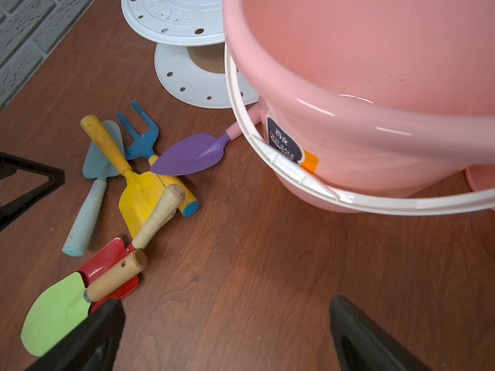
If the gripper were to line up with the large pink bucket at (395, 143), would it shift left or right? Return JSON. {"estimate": "right"}
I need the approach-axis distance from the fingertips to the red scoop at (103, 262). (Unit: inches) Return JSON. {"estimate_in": 5.5}
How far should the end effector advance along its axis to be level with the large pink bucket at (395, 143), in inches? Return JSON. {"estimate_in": 0.8}
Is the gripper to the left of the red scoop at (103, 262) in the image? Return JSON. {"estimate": false}
